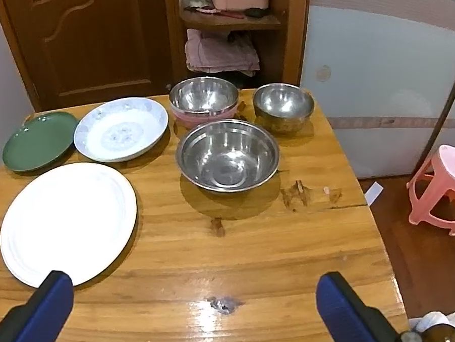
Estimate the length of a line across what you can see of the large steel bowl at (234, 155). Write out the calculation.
Actual span ≈ 12.0 cm
Edge pixels: (227, 119), (227, 192)
Span in the image = 192 - 119 = 73 px
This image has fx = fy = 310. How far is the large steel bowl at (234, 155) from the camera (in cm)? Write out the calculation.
Distance = focal length · actual span / span in the image = 310 · 12.0 / 73 = 51.0 cm
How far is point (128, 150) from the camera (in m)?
0.535
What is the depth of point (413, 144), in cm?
114.6
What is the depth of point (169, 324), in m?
0.340
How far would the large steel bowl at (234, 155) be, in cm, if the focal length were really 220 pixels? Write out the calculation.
Distance = focal length · actual span / span in the image = 220 · 12.0 / 73 = 36.2 cm
